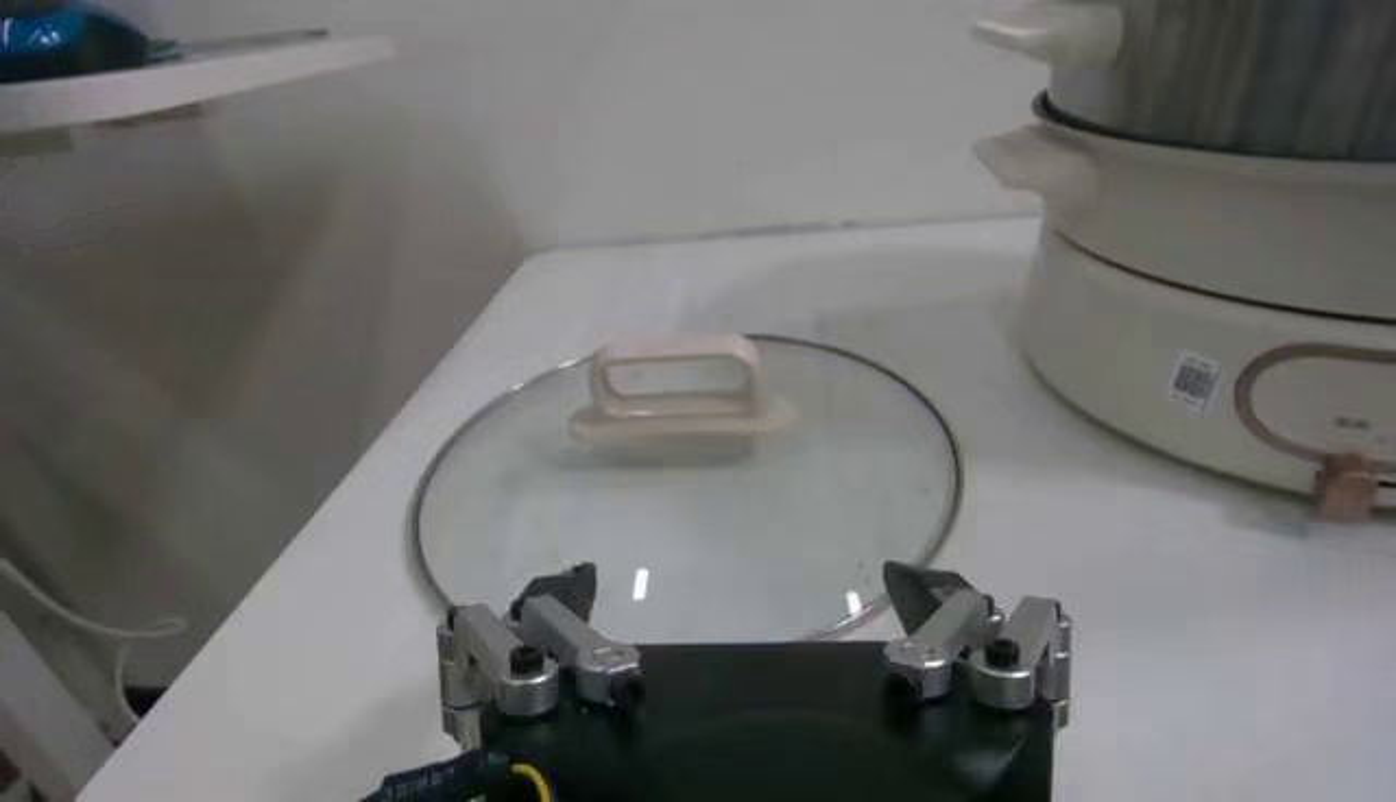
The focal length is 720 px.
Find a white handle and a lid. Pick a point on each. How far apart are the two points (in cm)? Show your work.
White handle: pixel (1030, 160), depth ≈ 35.1 cm
Lid: pixel (729, 467), depth ≈ 37.8 cm
Difference across the image ≈ 21.3 cm
Depth difference = 37.8 − 35.1 = 2.7 cm
Straight-line distance = √(difference across the image² + depth difference²) = √(21.3² + 2.7²) = 21.5 cm
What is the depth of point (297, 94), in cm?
67.4
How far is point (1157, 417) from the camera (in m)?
0.337
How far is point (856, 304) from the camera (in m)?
0.544
